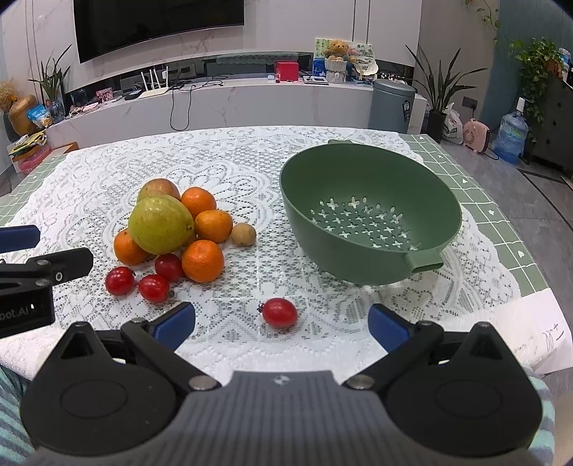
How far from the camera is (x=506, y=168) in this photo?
1.48 meters

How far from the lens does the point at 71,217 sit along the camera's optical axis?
0.35 m

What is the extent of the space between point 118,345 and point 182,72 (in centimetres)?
192.1

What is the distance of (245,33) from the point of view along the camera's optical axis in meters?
1.33

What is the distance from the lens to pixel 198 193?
313 millimetres

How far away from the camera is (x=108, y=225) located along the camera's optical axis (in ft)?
1.10

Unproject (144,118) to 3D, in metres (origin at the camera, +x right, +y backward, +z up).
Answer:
(-0.886, -1.434, 0.793)

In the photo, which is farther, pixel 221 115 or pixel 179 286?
pixel 221 115

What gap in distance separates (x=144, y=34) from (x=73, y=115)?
31.75 inches

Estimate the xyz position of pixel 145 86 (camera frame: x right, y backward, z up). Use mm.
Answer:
(-933, -1436, 1059)

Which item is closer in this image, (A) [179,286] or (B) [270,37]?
(A) [179,286]

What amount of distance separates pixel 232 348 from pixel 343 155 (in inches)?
10.36

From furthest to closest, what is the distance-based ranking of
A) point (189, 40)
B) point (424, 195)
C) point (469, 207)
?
point (189, 40), point (469, 207), point (424, 195)

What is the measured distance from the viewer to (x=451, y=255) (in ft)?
0.98

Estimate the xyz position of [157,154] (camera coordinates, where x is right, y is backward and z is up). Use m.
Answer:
(-0.258, -0.493, 0.180)

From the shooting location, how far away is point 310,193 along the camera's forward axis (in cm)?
33.2

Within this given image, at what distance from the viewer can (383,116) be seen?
1.33 metres

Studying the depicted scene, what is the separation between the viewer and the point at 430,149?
1.768 ft

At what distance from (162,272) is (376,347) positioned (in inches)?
8.78

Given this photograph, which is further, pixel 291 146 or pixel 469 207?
pixel 291 146

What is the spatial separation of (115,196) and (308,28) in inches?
65.27

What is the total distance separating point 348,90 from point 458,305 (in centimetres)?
152.9

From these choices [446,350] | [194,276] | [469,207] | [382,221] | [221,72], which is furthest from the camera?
[221,72]
